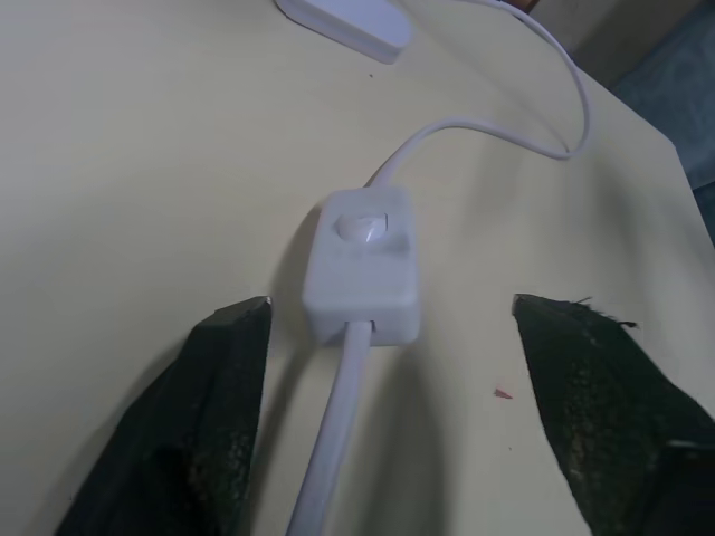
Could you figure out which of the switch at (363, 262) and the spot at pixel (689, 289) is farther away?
The spot at pixel (689, 289).
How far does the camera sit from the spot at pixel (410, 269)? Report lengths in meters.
0.101 m.
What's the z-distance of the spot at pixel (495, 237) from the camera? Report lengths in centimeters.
18.6 cm.
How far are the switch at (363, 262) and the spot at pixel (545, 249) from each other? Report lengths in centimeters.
13.1 cm.
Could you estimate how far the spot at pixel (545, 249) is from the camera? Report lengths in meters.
0.202 m.
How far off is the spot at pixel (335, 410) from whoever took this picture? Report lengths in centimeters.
7.7 cm.
